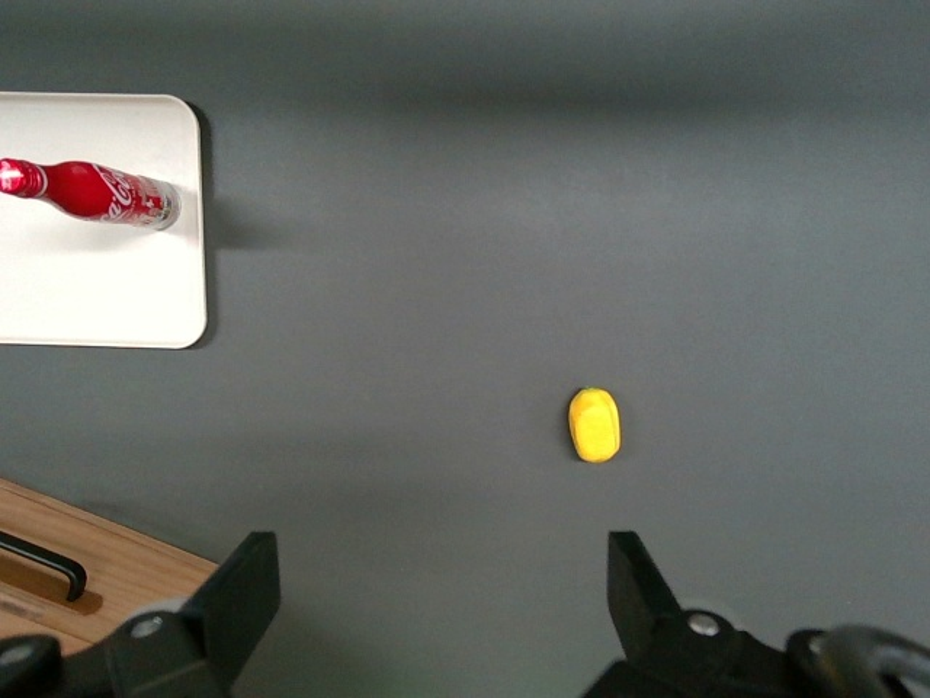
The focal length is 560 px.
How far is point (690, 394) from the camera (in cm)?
60.9
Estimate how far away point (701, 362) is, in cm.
60.4
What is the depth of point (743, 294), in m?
0.593
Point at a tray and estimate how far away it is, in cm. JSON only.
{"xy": [102, 291], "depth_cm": 61.2}
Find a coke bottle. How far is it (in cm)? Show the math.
Pixel: (92, 194)
Edges: (86, 220), (92, 164)
Apparent size = sqrt((92 - 86)**2 + (220 - 164)**2) = 56 px
Actual size ~ 4.9 cm
Distance from the camera = focal length * actual size / apparent size = 560 * 4.9 / 56 = 49.0 cm
